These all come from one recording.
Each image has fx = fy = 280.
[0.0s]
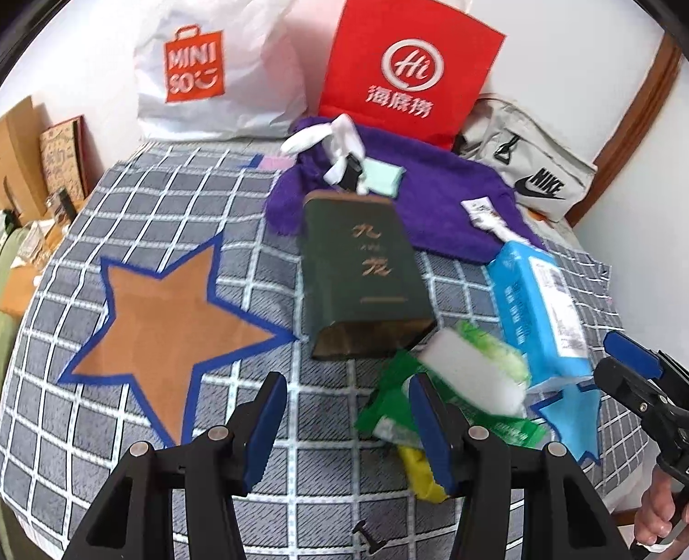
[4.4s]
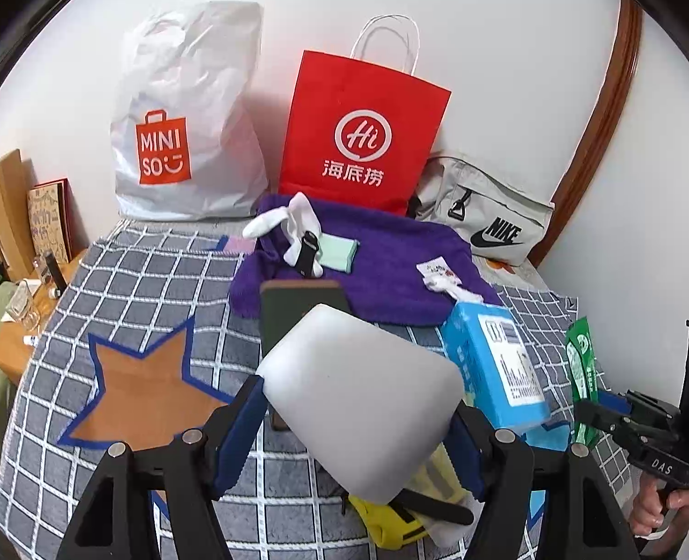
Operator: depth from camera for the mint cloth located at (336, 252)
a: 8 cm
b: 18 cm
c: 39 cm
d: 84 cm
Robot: c
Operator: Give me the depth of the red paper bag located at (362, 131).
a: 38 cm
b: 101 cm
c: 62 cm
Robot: a
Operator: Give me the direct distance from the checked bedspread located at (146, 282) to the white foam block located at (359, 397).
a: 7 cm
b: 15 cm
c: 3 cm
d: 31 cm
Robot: d
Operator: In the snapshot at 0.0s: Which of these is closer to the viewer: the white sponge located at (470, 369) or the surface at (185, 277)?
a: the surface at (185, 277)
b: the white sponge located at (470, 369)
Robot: b
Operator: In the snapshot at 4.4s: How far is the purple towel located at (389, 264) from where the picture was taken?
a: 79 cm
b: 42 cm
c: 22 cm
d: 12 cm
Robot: b
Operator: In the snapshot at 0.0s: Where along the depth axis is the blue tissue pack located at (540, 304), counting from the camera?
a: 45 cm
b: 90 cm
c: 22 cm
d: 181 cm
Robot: c
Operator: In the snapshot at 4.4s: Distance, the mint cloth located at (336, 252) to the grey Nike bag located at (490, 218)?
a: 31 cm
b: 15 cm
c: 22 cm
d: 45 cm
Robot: a
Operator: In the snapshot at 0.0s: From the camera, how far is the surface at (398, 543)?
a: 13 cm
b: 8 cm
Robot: a
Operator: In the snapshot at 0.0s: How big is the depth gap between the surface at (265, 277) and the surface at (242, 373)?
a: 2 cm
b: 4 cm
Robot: b
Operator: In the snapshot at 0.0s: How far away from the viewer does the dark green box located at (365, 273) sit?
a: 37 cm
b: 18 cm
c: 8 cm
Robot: b
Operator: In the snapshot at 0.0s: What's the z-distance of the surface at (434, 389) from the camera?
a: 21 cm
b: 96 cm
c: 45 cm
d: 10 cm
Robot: d
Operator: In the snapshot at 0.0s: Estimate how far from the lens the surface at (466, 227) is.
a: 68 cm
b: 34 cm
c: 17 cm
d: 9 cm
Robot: b
